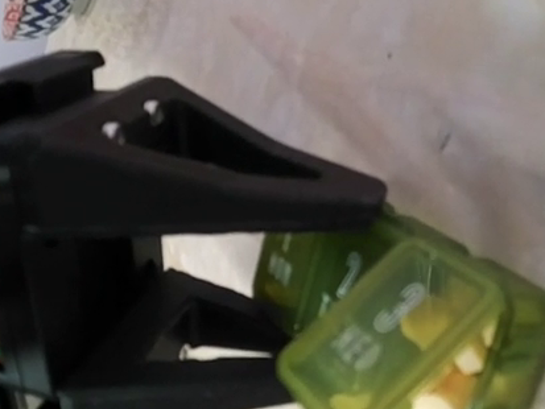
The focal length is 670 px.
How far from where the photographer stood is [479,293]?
11.7cm

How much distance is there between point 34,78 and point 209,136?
47 millimetres

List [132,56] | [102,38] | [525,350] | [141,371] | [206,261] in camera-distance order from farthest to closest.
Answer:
[102,38], [132,56], [206,261], [141,371], [525,350]

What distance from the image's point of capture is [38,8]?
18.56 inches

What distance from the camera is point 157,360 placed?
0.18m

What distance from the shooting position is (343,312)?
0.424 ft

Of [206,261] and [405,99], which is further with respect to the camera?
[206,261]

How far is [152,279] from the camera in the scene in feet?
0.69

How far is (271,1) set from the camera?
25.5 cm

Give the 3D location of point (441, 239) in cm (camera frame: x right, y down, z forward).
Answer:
(3.5, 0.7, 13.9)

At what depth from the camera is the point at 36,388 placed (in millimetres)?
162

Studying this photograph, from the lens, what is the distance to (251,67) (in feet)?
0.86

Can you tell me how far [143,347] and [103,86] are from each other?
302 mm

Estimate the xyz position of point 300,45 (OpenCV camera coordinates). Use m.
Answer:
(0.010, -0.056, 0.234)

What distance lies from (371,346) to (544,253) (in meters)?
0.05

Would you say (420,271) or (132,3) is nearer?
(420,271)

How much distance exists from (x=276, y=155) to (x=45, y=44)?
0.59m

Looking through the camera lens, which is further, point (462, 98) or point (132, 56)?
point (132, 56)

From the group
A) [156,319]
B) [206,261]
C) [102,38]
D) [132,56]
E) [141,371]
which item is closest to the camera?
[141,371]

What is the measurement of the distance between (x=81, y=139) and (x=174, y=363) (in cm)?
6.5

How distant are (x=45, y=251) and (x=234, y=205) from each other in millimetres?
47

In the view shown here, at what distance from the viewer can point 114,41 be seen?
439 millimetres

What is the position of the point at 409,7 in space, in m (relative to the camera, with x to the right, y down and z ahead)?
(0.039, -0.056, 0.185)
